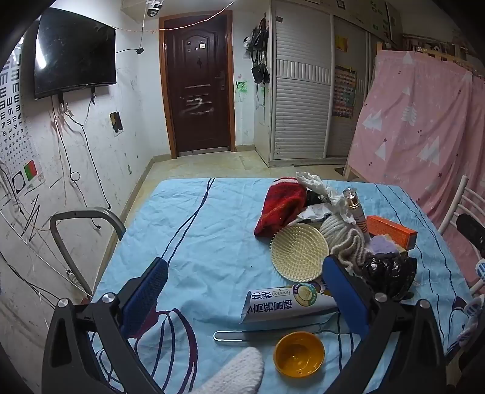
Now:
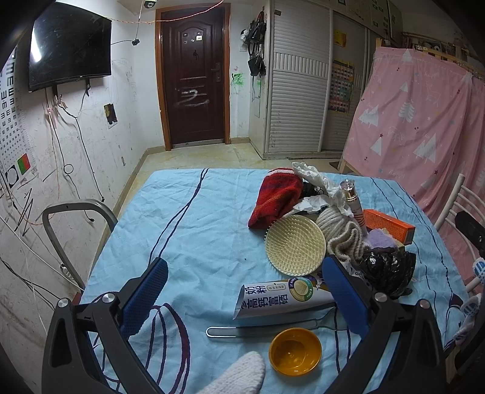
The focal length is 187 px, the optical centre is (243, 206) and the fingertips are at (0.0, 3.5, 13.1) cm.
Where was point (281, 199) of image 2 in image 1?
[286, 208]
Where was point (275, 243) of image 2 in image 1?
[281, 250]
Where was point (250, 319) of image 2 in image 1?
[256, 323]
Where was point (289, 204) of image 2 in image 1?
[293, 212]
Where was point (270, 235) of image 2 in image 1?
[276, 243]
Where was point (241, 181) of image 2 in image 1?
[247, 190]
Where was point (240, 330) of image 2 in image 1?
[246, 334]
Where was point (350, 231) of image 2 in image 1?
[352, 238]
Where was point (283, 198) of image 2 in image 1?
[288, 207]
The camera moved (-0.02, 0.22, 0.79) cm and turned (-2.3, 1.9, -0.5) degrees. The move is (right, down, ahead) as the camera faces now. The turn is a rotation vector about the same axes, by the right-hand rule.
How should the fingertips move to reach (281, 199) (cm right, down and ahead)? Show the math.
Same point in image 1: (286, 208)
Lens distortion: small
With the camera's turn undone = (286, 208) rotated by (2.3, -1.9, 0.5) degrees = (280, 201)
Shift in y = 201 - 199 = 2 px, too small to triangulate
Depth by eye ≈ 20.2 cm
Right of the camera = (x - centre x) · depth / focal length = (281 - 243) · 20.2 / 187 = 4.1 cm
Down from the camera = (y - centre y) · depth / focal length = (199 - 206) · 20.2 / 187 = -0.8 cm
From the fingertips = (right, down, depth) - fingertips = (4.1, -0.8, 20.2) - (0.0, 3.5, 13.1) = (4.1, -4.3, 7.1) cm
If I closed now, would that point be between the fingertips? no
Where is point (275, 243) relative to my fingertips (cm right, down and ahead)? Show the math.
Same point in image 1: (281, 250)
Lens distortion: small
With the camera's turn undone = (281, 250) rotated by (2.3, -1.9, 0.5) degrees = (274, 242)
Shift in x = 274 - 275 = -1 px, too small to triangulate
Depth by eye ≈ 20.6 cm
Right of the camera ≈ 3.7 cm
Down from the camera ≈ 4.2 cm
From the fingertips = (right, down, depth) - fingertips = (3.7, 4.2, 20.6) - (0.0, 3.5, 13.1) = (3.7, 0.7, 7.5) cm
If I closed now, would that point be between the fingertips? no
